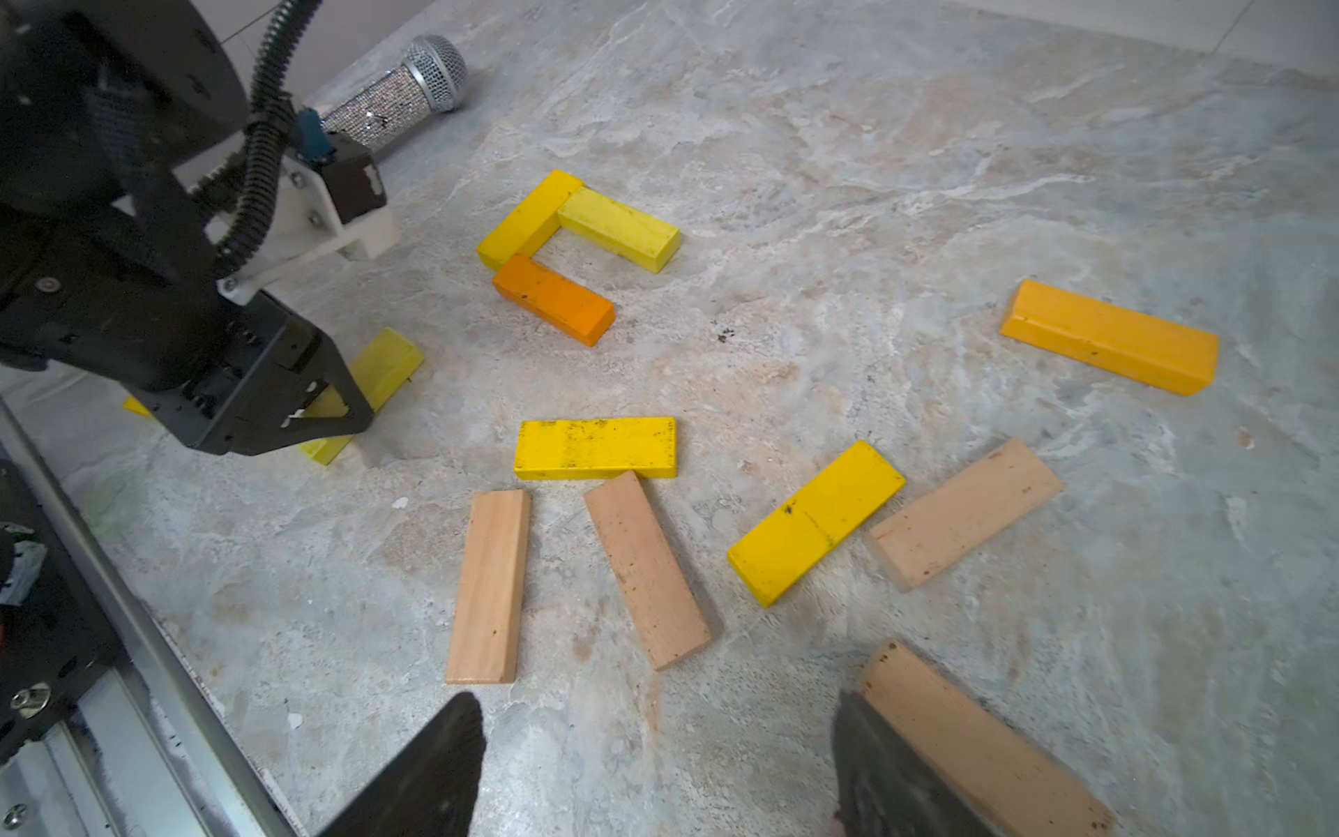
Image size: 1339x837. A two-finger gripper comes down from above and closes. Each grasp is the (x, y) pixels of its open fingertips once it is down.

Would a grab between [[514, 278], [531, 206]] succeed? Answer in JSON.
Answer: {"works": false, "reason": "too_narrow"}

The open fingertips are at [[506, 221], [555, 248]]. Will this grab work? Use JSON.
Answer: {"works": true}

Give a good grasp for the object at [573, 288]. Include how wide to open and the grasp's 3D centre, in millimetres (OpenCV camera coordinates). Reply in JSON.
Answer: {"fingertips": [[487, 304], [557, 246]], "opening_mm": 66, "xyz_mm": [-91, -113, 341]}

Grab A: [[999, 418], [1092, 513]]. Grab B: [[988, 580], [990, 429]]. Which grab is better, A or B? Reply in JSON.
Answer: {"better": "B", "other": "slips"}

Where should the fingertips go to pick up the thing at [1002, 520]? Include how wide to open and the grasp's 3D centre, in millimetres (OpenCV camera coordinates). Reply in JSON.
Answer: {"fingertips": [[937, 448], [972, 598]], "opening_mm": 71, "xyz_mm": [151, 35, 232]}

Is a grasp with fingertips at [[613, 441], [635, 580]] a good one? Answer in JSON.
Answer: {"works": false, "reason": "too_narrow"}

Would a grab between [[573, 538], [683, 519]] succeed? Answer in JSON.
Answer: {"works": true}

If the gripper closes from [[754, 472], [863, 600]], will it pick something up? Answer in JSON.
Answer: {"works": true}

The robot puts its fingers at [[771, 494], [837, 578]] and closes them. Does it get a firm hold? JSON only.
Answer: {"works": true}

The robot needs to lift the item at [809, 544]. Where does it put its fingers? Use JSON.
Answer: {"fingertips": [[777, 485], [852, 568]]}

